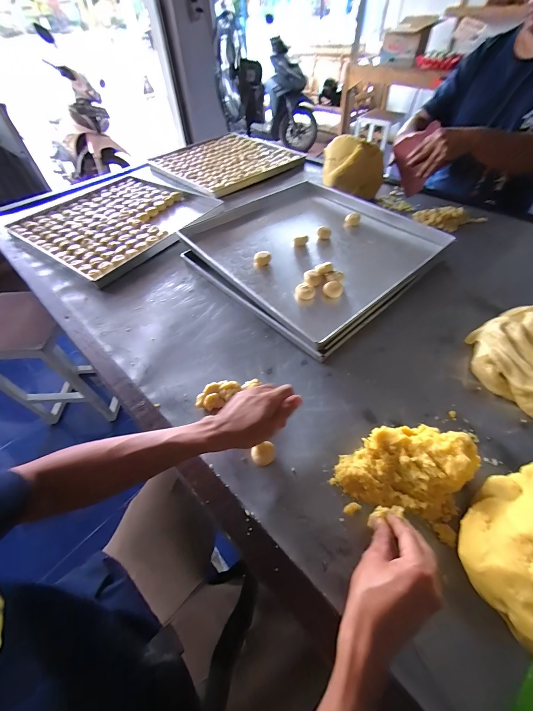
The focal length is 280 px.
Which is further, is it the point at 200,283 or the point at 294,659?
the point at 200,283

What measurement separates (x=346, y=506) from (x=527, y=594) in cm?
18.7

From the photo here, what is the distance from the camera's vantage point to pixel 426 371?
53.2cm

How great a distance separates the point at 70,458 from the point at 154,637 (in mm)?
246

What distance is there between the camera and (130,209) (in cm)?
96.5

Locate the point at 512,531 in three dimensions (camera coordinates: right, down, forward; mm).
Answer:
(253, 181, 287)

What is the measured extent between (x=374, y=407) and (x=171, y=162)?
1.34 meters

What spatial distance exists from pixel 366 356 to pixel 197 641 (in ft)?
1.69

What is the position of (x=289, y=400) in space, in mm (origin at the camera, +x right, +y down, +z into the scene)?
(32, 64, 397)

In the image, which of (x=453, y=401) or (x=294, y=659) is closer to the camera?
(x=294, y=659)

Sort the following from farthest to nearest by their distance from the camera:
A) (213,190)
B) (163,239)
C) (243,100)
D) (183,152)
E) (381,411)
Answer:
(243,100) → (183,152) → (213,190) → (163,239) → (381,411)

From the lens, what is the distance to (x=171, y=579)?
0.45 metres

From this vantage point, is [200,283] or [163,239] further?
[163,239]

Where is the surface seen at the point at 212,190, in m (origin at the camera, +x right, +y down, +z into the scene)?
(-0.201, -0.610, 1.035)

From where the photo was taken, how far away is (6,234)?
0.88m

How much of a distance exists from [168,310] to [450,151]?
2.899 feet

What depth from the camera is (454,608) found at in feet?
1.11

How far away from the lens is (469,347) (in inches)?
21.81

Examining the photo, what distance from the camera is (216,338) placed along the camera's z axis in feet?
2.00

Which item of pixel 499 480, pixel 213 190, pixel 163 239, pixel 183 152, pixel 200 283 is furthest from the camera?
pixel 183 152

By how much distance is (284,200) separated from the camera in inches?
34.37

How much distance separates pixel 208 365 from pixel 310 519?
12.85 inches

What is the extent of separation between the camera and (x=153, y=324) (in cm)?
63.7
